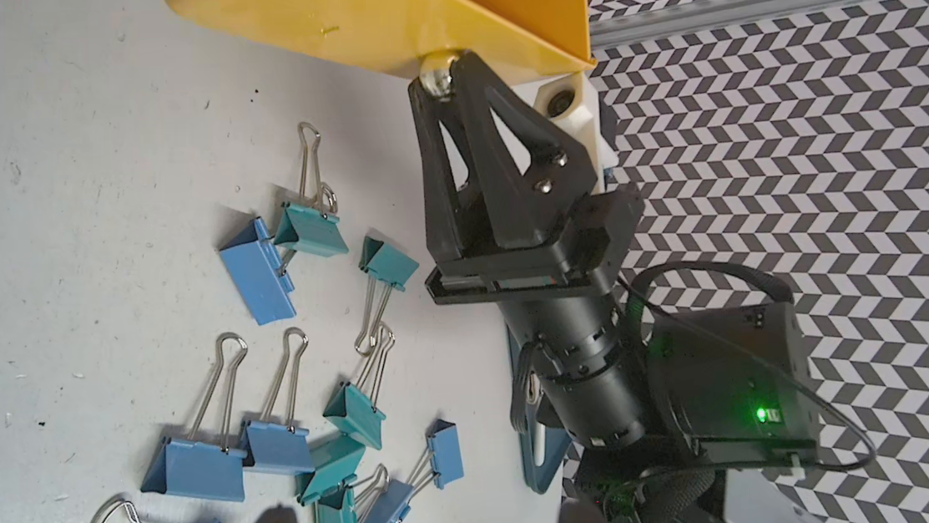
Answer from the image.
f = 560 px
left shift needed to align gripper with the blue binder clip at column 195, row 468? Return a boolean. true
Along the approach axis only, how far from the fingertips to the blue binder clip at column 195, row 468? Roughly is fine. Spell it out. fourteen centimetres
